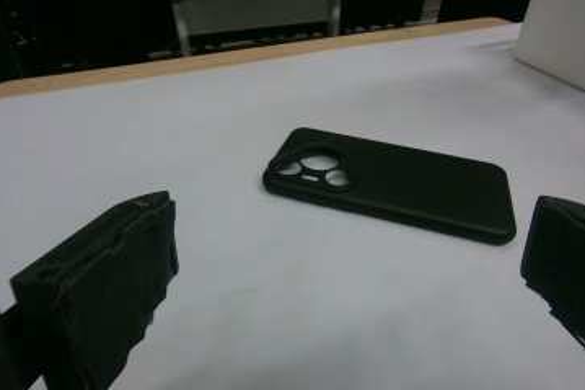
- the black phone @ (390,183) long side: 16.1 cm
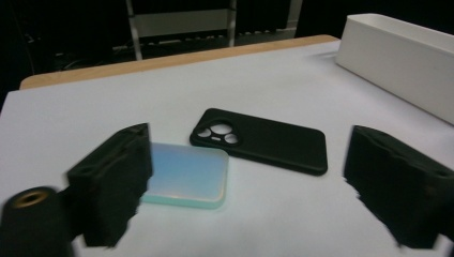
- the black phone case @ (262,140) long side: 16.3 cm
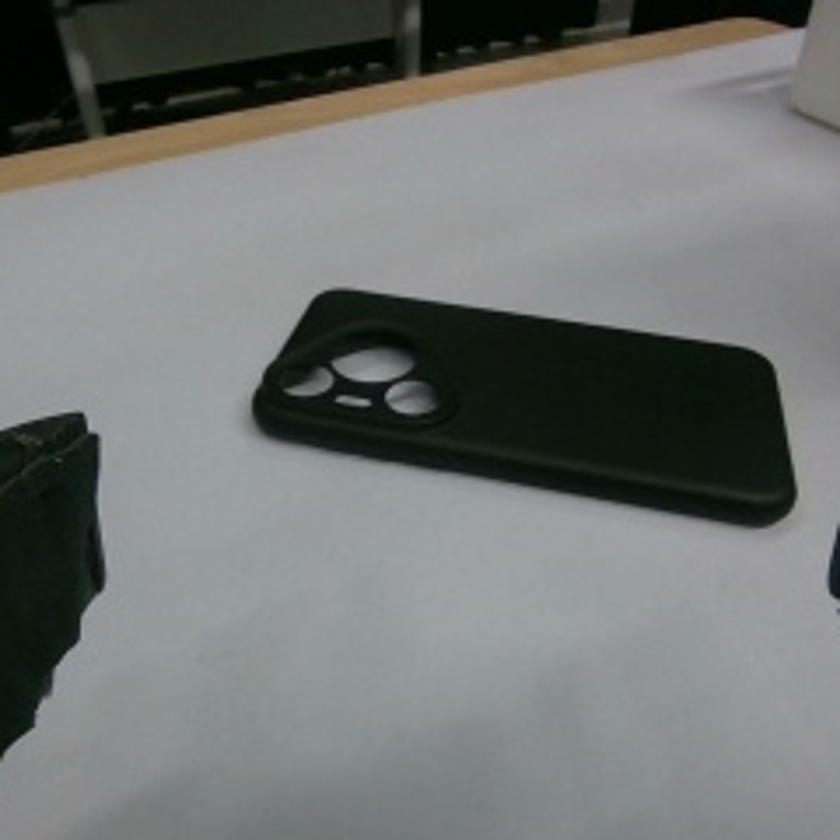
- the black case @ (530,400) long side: 16.0 cm
